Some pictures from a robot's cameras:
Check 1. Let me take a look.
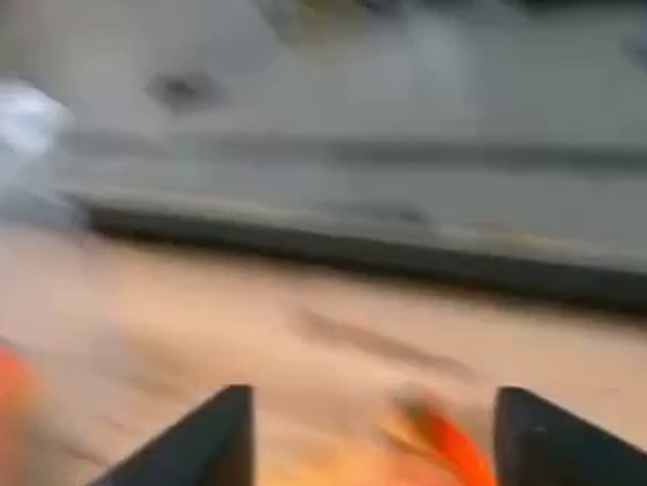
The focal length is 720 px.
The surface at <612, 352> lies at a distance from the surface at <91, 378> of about ten inches.
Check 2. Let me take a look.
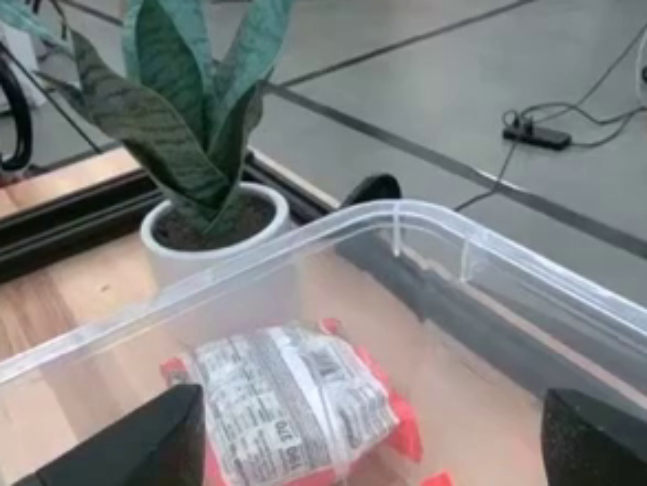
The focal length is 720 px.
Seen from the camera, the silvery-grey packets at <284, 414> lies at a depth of fourteen inches.
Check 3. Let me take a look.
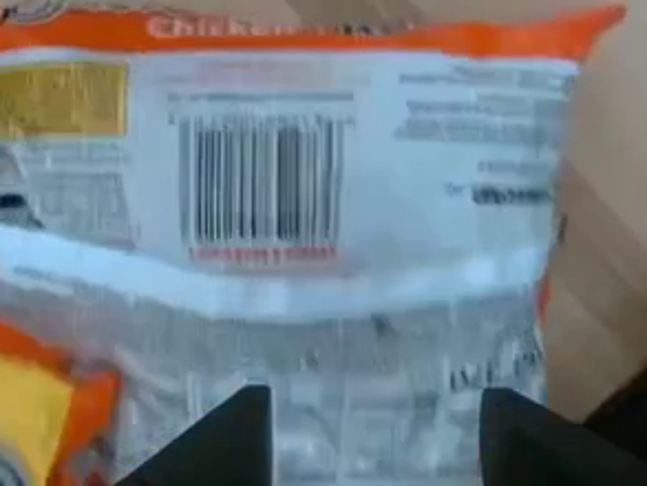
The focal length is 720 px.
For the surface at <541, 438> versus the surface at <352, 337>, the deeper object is the surface at <352, 337>.
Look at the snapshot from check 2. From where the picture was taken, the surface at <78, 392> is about ten inches away.
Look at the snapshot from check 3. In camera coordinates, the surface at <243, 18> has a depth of six inches.
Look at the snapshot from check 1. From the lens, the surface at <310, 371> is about thirteen inches away.
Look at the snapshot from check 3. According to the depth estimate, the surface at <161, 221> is six inches from the camera.
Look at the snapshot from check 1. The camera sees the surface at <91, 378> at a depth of fourteen inches.
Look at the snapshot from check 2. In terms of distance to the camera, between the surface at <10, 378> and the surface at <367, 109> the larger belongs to the surface at <367, 109>.
